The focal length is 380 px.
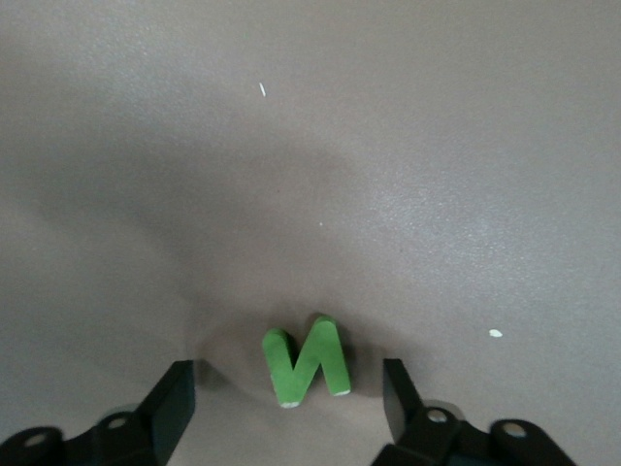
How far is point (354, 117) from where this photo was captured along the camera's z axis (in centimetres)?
14.3

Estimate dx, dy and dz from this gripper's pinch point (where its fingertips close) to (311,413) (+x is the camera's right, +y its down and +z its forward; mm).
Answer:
(10, 14, -10)

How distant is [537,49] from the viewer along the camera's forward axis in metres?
0.142

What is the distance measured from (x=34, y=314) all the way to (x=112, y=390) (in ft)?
0.143

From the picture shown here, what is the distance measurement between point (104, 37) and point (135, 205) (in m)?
0.063

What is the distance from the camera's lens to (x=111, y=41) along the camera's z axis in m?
0.139

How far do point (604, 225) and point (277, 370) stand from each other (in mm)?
141

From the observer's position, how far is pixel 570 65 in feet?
0.467

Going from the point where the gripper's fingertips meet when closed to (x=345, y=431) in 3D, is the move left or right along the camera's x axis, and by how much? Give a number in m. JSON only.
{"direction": "right", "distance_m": 0.025}

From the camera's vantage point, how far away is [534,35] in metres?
0.141

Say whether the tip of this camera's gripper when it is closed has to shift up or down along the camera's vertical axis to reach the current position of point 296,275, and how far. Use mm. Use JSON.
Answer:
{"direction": "up", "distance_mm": 44}

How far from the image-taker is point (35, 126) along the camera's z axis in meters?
0.142

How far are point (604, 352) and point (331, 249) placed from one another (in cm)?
12.1

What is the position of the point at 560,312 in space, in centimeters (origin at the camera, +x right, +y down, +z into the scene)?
(10.1, 3.2, 15.1)

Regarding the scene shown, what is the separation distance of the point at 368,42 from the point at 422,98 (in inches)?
1.16

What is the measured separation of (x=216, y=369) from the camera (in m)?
0.151

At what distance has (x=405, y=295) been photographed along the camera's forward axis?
0.491 feet

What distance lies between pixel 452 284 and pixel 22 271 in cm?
17.0

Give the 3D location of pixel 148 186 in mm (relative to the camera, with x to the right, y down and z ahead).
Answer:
(-63, -18, 144)

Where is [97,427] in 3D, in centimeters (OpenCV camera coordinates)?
(-6.1, 5.5, 10.5)

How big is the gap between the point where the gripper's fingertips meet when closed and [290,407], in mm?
19

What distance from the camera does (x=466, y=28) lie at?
0.141 metres
